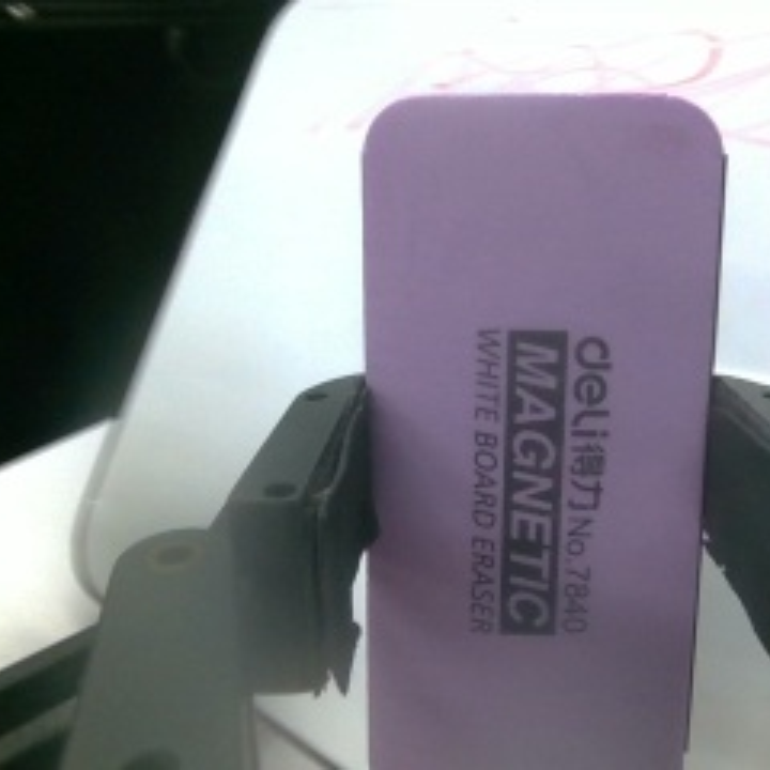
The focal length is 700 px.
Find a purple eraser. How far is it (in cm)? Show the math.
Pixel: (547, 197)
Edge pixels: (373, 433), (704, 433)
Size in pixels = 704 − 373 = 331 px
Real size ≈ 4.2 cm
Distance = focal length × real size ÷ size in pixels = 700 × 4.2 ÷ 331 = 8.9 cm
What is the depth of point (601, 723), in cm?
8.8
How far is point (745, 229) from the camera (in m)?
0.185
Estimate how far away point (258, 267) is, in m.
0.285
